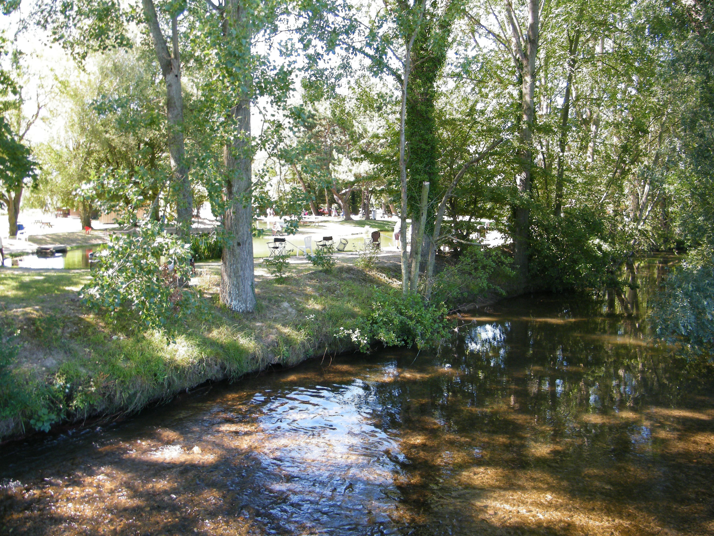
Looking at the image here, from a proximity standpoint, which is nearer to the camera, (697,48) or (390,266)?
(697,48)

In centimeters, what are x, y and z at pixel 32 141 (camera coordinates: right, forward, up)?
(-1642, 2566, 638)

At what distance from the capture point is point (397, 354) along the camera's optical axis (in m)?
12.5

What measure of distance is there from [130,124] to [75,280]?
386 centimetres

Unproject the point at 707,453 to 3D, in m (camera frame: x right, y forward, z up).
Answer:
(5.13, 7.43, -2.71)

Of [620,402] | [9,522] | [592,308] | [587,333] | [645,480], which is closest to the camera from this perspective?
[9,522]

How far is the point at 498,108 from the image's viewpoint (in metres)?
16.3

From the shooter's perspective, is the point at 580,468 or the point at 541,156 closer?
the point at 580,468

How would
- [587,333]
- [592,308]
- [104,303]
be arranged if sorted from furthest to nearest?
[592,308]
[587,333]
[104,303]

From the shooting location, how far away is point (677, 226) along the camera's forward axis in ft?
40.2

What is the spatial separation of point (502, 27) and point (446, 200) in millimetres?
9984

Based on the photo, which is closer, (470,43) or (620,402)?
(620,402)

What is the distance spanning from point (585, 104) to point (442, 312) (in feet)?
44.2

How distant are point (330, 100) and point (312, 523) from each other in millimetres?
12352

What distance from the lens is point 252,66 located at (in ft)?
29.4

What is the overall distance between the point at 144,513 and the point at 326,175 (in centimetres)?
632

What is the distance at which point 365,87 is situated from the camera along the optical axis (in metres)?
15.3

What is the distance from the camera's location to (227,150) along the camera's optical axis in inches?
423

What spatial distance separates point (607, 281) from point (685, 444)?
1183 centimetres

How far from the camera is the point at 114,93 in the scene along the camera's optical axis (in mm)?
21188

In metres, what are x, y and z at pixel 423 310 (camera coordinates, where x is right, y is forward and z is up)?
(1.49, 11.30, -0.94)

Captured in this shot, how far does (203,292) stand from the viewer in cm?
1053

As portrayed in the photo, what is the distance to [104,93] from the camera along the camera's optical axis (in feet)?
69.2
